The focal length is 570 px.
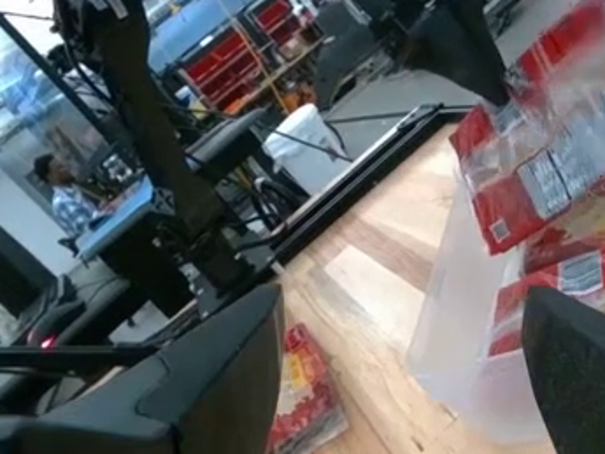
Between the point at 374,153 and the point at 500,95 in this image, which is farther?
the point at 374,153

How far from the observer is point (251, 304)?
9.9 centimetres

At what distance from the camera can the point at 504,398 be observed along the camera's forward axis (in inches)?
10.63

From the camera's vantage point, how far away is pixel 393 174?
763 mm

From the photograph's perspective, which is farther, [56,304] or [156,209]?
[56,304]

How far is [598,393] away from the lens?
0.236 ft

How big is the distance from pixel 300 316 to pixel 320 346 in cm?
9.7

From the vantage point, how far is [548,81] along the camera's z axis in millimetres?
332

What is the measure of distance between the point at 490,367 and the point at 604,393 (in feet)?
0.654

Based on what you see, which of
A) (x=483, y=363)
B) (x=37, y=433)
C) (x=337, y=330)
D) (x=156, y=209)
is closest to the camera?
(x=37, y=433)

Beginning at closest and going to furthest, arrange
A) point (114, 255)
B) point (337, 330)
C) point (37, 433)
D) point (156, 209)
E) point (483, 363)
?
1. point (37, 433)
2. point (483, 363)
3. point (337, 330)
4. point (156, 209)
5. point (114, 255)

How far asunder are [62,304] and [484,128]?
1097mm

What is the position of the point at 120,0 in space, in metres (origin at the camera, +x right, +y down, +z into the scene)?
(-0.172, -0.216, 0.550)

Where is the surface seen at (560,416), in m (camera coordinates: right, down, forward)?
(0.040, 0.029, 0.084)

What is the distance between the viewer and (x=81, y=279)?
1466 millimetres

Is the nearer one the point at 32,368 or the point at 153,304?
the point at 32,368

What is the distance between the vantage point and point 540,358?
3.58 inches

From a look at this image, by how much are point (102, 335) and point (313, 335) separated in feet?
2.312

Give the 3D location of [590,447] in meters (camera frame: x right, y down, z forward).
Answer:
(0.040, 0.031, 0.075)

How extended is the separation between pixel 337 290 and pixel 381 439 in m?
0.244

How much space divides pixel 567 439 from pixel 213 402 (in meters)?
0.053

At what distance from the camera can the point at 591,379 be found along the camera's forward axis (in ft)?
0.240

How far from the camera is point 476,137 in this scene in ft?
1.214
